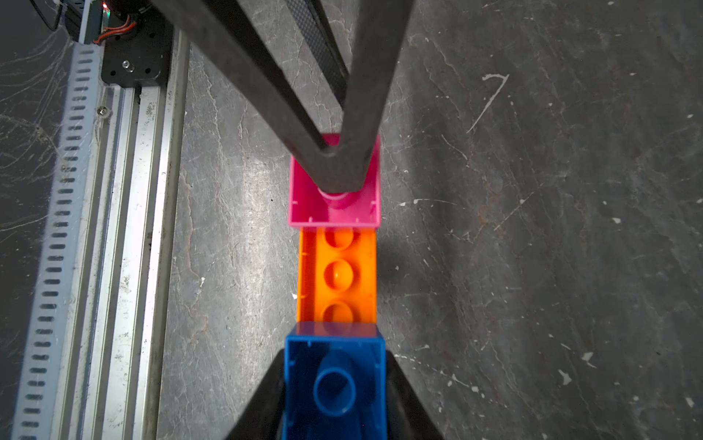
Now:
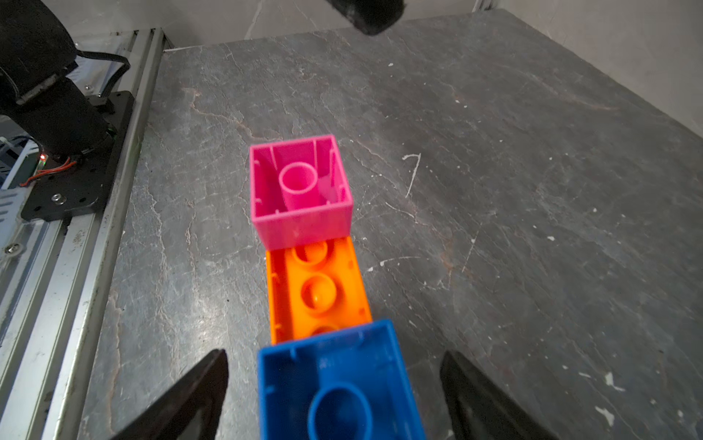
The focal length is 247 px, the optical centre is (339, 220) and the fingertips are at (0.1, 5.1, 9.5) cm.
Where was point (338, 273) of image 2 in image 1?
[359, 258]
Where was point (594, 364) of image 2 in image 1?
[580, 342]
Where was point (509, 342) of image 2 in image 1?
[509, 302]
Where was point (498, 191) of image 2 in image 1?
[584, 149]
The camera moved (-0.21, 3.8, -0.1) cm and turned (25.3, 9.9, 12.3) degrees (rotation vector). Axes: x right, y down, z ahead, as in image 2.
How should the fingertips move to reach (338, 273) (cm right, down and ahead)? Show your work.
Same point in image 1: (359, 258)
Lens distortion: small
Without the rotation = (359, 258) rotated by (-25.3, -9.9, -12.3) degrees = (338, 384)
Shift in y = 384 - 273 = 111 px
Pixels from centre = 384 - 220 = 164 px
Depth = (focal length * move down - pixels from centre * move ahead) / shift = (247 * 3.8 - 164 * (-0.1)) / 111 = (938.6 - (-16.4)) / 111 = 955 / 111 = 8.6 cm
Right of the camera = (x - centre x) * depth / focal length = (338 - 339) * 8.6 / 247 = 0.0 cm
Down from the camera = (y - centre y) * depth / focal length = (273 - 220) * 8.6 / 247 = 1.8 cm
From the fingertips = (right, down, depth) - fingertips = (0.0, 1.8, 8.6) - (0.1, 5.1, 9.5) = (-0.1, -3.3, -0.9) cm
Between the fingers? no
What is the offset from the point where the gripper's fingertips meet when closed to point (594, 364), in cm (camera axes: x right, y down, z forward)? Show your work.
Same point in image 1: (580, 342)
Lens distortion: small
Without the rotation = (580, 342) rotated by (-25.3, -9.9, -12.3) degrees = (598, 416)
Shift in y = 416 - 364 = 52 px
Pixels from centre = 416 - 220 = 196 px
Depth = (focal length * move down - pixels from centre * move ahead) / shift = (247 * 3.8 - 196 * (-0.1)) / 52 = (938.6 - (-19.6)) / 52 = 958.2 / 52 = 18.4 cm
Right of the camera ≈ 19.0 cm
Down from the camera ≈ 10.0 cm
From the fingertips = (right, down, depth) - fingertips = (19.0, 10.0, 18.4) - (0.1, 5.1, 9.5) = (18.9, 4.9, 8.9) cm
Between the fingers? no
